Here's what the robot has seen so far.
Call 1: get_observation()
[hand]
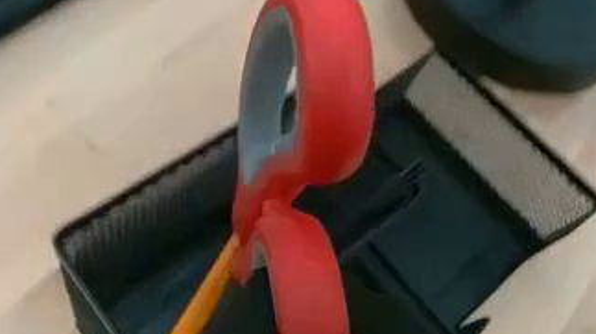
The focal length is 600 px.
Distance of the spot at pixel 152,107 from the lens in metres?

0.299

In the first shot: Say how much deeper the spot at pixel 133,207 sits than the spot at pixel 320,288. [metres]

0.095

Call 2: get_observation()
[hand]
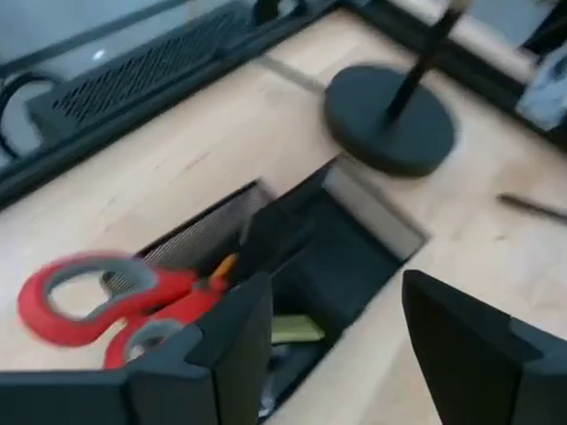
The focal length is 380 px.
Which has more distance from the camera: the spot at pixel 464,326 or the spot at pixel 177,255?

spot at pixel 177,255

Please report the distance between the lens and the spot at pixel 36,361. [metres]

0.250

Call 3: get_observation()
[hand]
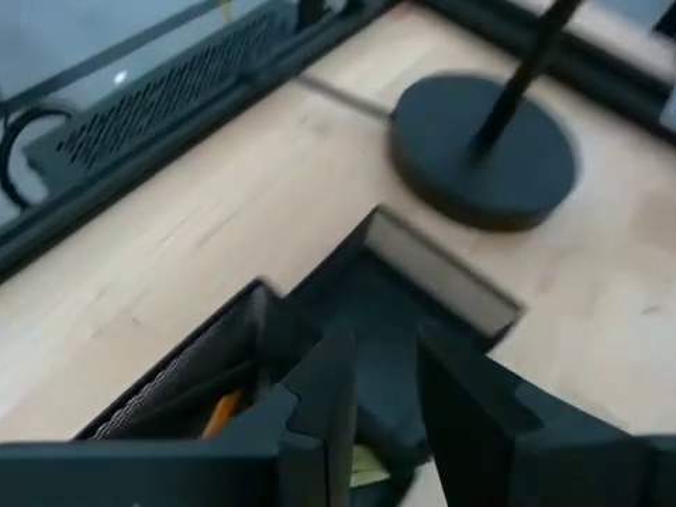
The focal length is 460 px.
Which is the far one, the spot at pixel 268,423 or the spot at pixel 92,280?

spot at pixel 92,280

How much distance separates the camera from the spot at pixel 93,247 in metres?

0.288

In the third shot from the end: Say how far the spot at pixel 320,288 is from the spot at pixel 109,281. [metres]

0.166

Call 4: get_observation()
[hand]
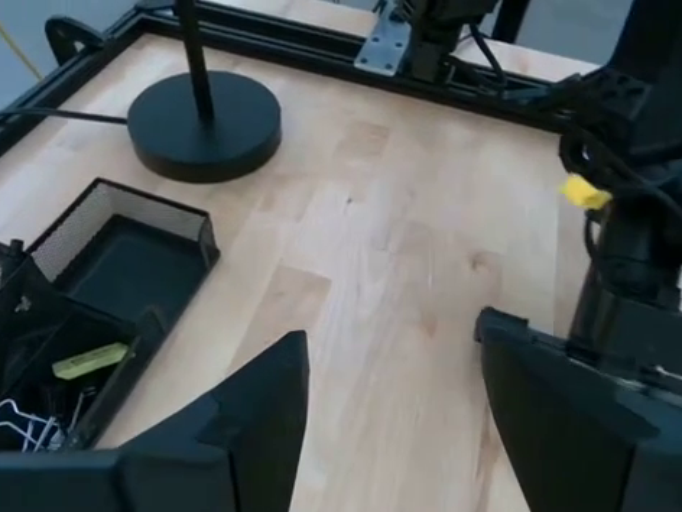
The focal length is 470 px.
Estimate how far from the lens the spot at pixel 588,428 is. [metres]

0.065

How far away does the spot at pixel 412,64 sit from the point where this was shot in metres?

0.545

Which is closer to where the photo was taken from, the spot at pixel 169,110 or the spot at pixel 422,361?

spot at pixel 422,361

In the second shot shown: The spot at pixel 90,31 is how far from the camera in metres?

1.737

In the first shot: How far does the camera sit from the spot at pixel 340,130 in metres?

0.082

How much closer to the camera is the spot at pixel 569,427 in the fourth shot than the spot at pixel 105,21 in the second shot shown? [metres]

1.724

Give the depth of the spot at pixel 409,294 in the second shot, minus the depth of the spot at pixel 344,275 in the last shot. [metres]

-0.303

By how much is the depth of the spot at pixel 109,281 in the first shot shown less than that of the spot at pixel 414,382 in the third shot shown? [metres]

0.044

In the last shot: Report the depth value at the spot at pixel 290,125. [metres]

0.515

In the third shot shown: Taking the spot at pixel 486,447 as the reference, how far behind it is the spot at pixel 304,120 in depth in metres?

0.308

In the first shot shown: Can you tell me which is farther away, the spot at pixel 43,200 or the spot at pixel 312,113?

spot at pixel 43,200

